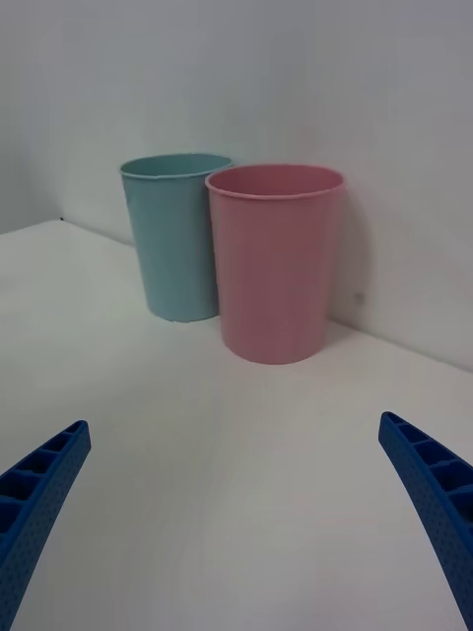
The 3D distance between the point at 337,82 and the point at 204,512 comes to 0.480 m.
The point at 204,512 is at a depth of 0.343 m.
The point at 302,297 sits 0.463 m from the camera.
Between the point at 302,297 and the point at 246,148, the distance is 0.255 m.
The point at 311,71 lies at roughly 0.458 m from the camera.
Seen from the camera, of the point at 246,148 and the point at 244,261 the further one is the point at 246,148.
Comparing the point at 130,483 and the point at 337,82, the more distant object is the point at 337,82.
